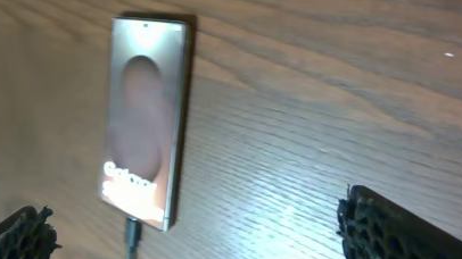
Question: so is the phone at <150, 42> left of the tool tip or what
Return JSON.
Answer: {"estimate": true}

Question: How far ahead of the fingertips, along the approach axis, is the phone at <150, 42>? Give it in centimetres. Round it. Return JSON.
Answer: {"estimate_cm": 20}

